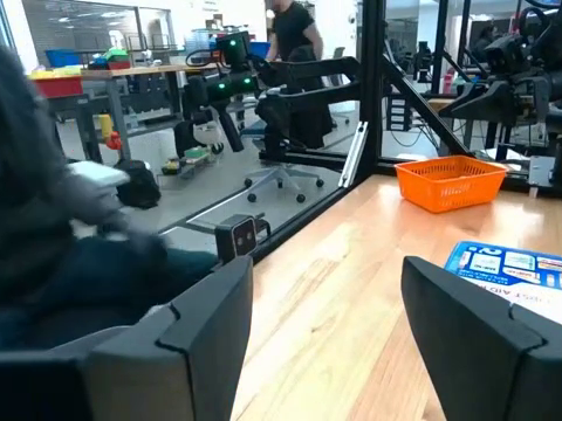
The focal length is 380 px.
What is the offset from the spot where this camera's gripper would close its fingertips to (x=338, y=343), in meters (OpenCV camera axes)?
(0.039, 0.105, 0.241)

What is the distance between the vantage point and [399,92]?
0.73 metres

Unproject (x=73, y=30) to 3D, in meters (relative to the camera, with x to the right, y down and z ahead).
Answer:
(-2.122, -1.842, 3.947)

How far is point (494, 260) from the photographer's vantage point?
0.37 m

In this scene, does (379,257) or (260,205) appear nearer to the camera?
(379,257)

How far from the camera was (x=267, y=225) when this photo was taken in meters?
0.53

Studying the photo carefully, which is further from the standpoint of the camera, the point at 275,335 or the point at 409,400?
the point at 275,335

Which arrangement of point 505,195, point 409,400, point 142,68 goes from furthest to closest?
point 142,68
point 505,195
point 409,400

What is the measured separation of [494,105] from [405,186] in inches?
7.13

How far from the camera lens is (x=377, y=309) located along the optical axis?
1.269ft

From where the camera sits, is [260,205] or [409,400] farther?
[260,205]

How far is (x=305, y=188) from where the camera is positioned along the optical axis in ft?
10.39

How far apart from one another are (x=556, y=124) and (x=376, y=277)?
429 mm

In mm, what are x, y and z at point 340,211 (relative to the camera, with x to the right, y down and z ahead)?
(99, 1, 627)

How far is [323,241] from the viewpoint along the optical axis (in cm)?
52.8

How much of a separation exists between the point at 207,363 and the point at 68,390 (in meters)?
0.03

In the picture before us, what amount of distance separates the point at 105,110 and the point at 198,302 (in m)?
3.62

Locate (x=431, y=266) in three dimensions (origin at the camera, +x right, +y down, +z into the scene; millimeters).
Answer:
(39, 14, 96)

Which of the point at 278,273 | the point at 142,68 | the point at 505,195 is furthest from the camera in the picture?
the point at 142,68

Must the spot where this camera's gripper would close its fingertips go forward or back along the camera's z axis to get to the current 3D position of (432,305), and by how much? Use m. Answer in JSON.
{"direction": "back", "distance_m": 0.022}

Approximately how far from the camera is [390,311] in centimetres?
38.1

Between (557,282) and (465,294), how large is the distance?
32.9 cm

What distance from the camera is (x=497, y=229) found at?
1.724ft

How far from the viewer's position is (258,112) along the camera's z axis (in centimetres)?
92.1

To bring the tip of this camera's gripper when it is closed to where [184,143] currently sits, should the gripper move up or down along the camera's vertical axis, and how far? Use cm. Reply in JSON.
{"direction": "up", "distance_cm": 71.0}

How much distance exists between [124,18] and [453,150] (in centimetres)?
435.8

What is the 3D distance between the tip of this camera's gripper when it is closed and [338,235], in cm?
44.2
